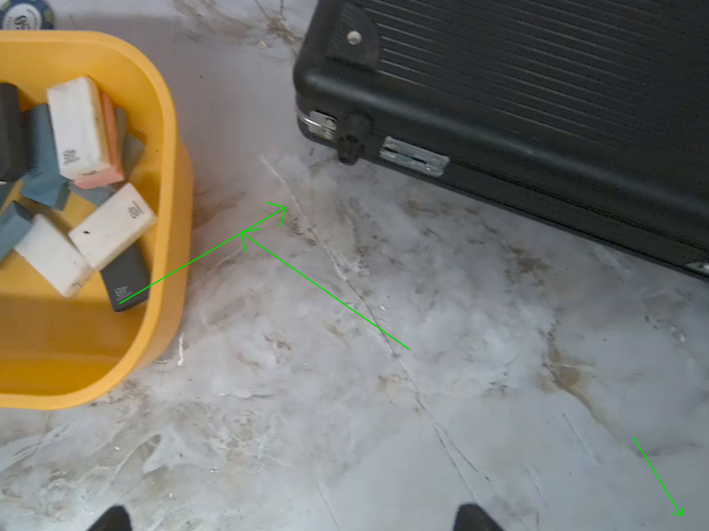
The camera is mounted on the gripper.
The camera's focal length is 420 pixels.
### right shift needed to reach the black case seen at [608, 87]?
yes

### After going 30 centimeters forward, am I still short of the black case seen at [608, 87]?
no

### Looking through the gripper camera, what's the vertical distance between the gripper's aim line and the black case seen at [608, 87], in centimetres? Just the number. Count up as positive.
8.2

